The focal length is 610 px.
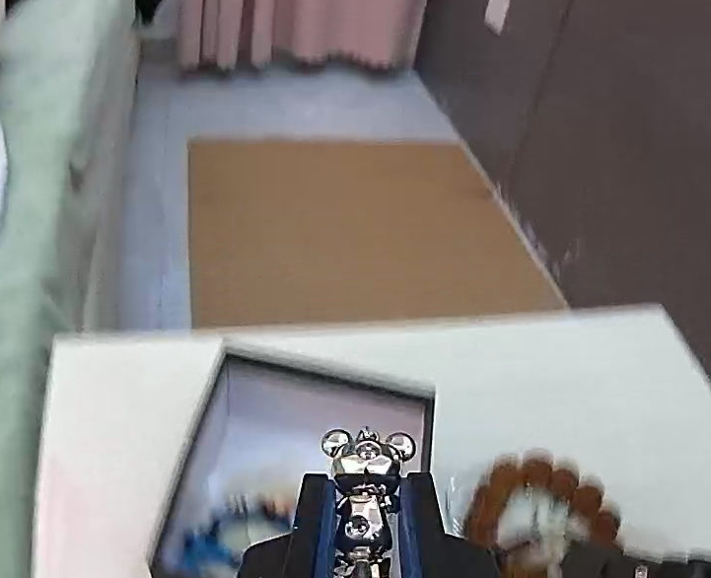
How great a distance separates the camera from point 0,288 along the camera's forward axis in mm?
371

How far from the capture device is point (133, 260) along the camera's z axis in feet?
3.413

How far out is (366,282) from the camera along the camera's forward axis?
108.4 cm

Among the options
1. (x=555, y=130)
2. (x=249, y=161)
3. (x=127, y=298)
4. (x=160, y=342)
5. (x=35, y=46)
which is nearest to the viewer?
(x=160, y=342)

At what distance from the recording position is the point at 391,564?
0.386ft

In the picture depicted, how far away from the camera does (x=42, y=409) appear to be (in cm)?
32.9

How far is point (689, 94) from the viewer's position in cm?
77.6

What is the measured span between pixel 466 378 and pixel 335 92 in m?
1.412

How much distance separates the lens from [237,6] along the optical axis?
1.445 meters

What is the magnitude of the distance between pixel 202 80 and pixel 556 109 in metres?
0.970

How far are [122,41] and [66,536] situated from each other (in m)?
0.907

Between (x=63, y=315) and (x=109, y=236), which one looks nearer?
(x=63, y=315)

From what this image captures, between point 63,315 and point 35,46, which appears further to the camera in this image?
point 35,46

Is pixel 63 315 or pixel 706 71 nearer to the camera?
pixel 63 315

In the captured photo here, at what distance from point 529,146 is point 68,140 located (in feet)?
3.135

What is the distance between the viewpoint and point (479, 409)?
1.152ft

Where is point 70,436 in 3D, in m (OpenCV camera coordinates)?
(-0.152, 0.076, 0.292)

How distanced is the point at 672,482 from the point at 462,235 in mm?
933

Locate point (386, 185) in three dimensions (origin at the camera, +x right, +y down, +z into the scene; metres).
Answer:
(0.066, -0.226, 1.317)

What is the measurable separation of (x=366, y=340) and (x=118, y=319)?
0.682 metres

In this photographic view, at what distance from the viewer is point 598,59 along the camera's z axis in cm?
97.5

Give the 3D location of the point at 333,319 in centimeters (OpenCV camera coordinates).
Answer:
(-3.6, 5.0, 100.3)

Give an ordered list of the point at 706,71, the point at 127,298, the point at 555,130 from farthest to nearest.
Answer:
the point at 555,130 > the point at 127,298 > the point at 706,71
